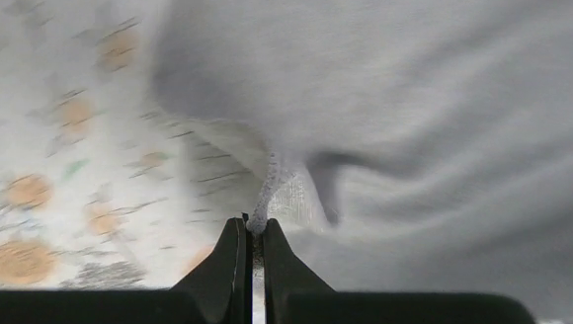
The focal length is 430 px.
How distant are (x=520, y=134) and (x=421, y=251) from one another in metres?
0.116

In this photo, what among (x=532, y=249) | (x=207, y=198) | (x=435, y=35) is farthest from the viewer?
(x=532, y=249)

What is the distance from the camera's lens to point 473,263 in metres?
0.358

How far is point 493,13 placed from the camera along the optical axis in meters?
0.272

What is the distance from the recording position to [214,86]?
210 millimetres

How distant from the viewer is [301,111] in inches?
9.41

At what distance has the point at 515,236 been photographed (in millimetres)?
371

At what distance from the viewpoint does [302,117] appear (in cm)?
24.1

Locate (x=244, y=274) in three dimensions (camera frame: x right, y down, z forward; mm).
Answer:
(-9, 25, 93)

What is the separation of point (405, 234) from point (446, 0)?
0.536 ft

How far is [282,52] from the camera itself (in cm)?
21.9

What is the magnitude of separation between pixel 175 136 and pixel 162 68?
0.035 metres

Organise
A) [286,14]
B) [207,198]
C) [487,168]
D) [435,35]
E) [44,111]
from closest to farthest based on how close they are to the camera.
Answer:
[44,111], [286,14], [207,198], [435,35], [487,168]

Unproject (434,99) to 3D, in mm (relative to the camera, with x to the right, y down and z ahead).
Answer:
(94, -40, 279)

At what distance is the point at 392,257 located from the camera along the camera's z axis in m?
0.323

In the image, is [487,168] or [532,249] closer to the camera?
[487,168]

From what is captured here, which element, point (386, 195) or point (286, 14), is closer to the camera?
point (286, 14)

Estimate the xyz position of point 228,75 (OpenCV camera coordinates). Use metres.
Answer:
(-0.029, -0.043, 0.211)

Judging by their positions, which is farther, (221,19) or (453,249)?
(453,249)

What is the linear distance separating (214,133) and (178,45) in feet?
0.160

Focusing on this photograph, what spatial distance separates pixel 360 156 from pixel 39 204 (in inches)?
7.21

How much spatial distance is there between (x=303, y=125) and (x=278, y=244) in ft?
0.455

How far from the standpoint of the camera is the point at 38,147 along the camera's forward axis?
0.183m
